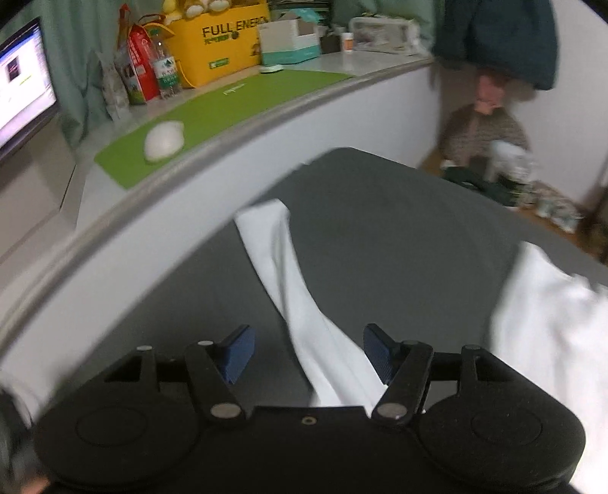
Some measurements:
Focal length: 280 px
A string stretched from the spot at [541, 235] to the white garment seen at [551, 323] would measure twenty centimetres.
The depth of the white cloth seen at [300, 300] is thirty-six centimetres.
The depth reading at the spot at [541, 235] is forty-one centimetres.
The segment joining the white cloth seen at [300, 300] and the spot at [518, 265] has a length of thirty-five centimetres.
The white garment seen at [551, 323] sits twenty-nine centimetres from the camera.
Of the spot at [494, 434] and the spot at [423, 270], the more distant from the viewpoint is the spot at [423, 270].
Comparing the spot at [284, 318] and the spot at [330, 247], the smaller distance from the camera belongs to the spot at [284, 318].
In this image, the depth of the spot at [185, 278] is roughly thirty-nine centimetres.
